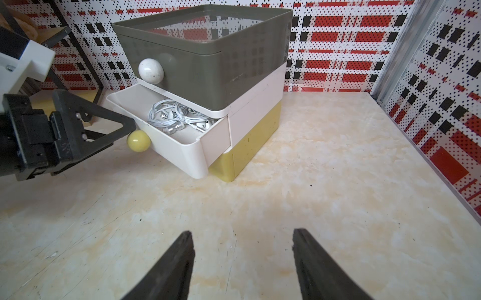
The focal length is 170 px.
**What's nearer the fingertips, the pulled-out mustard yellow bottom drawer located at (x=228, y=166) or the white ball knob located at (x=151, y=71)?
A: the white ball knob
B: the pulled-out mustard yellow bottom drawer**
B

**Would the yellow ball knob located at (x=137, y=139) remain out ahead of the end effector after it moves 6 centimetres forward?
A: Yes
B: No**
A

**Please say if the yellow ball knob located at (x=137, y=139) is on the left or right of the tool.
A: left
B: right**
A

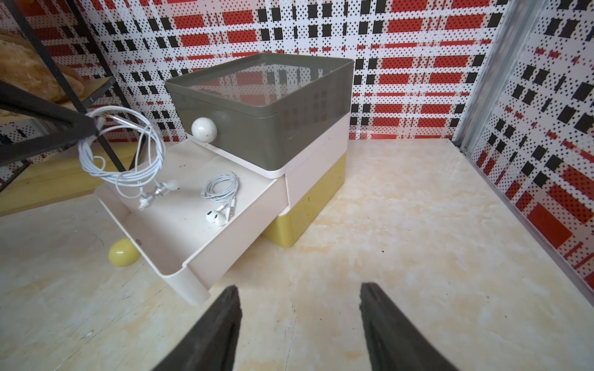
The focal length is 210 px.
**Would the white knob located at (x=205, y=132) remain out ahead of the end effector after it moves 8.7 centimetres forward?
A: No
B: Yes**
B

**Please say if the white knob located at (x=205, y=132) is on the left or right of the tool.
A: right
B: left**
B

